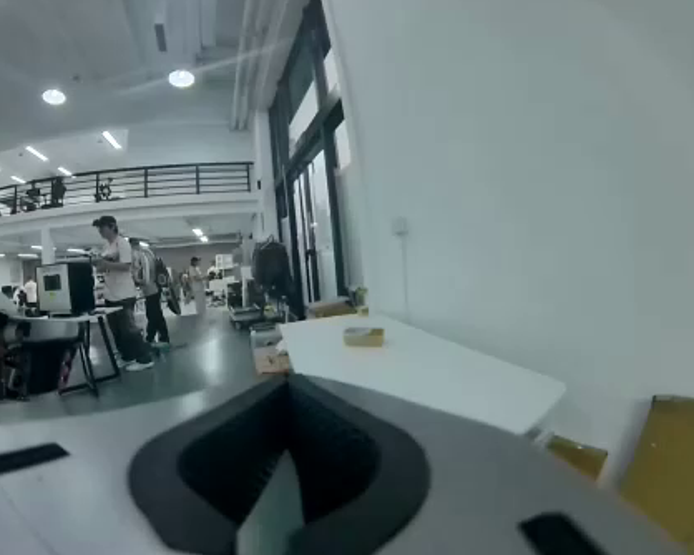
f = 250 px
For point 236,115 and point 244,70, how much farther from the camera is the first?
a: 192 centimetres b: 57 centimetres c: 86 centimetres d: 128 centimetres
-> d: 128 centimetres
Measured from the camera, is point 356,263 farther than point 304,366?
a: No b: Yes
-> b: Yes
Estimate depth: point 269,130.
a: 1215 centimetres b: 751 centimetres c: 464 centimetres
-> c: 464 centimetres
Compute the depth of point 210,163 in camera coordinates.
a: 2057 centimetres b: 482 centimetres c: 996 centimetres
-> b: 482 centimetres
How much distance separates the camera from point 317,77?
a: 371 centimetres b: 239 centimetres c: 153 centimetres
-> b: 239 centimetres
